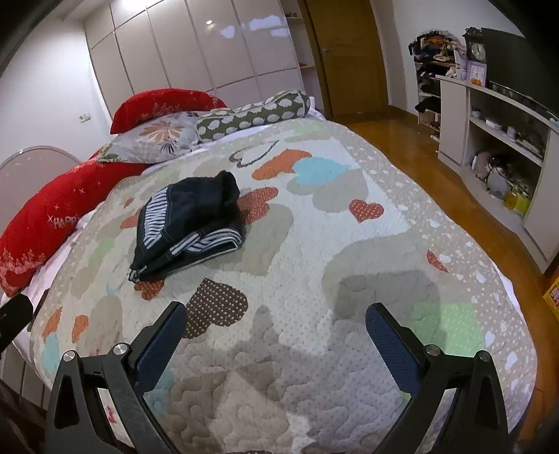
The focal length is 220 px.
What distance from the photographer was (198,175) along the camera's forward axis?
465mm

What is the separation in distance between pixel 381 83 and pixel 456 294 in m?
3.084

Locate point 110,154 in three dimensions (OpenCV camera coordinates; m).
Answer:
(-0.643, -0.334, 0.596)

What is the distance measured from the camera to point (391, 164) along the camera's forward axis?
13.28 inches

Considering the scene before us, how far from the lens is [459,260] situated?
0.158 m

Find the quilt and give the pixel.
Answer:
(332, 244)

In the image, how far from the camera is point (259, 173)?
37.9cm

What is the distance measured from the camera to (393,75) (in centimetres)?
180.4

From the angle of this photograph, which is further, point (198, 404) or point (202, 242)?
point (202, 242)

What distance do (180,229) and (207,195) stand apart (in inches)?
2.30

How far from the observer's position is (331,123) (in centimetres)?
54.6

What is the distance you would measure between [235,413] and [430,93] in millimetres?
2213

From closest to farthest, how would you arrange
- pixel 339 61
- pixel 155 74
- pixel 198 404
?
pixel 198 404, pixel 155 74, pixel 339 61

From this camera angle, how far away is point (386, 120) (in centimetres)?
205.1

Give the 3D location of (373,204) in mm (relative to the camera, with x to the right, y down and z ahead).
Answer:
(124, -45, 251)

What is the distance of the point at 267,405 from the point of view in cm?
12.2

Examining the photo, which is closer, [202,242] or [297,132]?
[202,242]

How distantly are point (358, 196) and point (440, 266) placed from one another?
0.144 m
